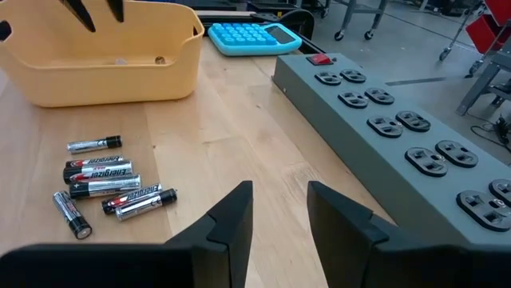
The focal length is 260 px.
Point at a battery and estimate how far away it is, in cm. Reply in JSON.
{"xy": [81, 227], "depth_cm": 17.1}
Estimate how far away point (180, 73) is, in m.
0.284
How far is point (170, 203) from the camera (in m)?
0.202
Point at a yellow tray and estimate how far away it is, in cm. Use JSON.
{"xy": [73, 67], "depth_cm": 24.3}
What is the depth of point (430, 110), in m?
2.049
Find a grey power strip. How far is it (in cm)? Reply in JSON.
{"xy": [416, 195], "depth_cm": 19.1}
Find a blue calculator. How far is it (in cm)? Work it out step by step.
Pixel: (247, 39)
Opposite edges: (211, 39), (301, 39)
Apparent size = 301 - 211 = 90 px
Actual size ≈ 15.9 cm
Depth = focal length × actual size / apparent size = 260 × 15.9 / 90 = 45.9 cm
